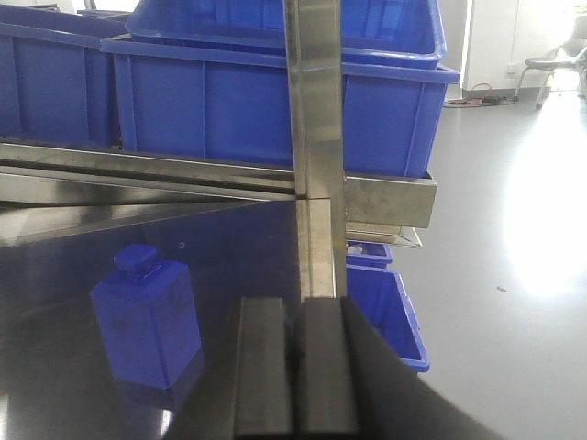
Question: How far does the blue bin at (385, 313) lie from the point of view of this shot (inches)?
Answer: 44.6 inches.

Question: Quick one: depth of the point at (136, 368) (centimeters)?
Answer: 29.7 centimeters.

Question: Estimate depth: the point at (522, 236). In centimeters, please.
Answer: 188.6 centimeters.

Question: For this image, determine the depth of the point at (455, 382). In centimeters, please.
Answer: 119.6 centimeters.

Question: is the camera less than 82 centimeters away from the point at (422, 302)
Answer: No.

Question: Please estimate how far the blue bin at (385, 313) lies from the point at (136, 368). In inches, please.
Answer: 36.0 inches.

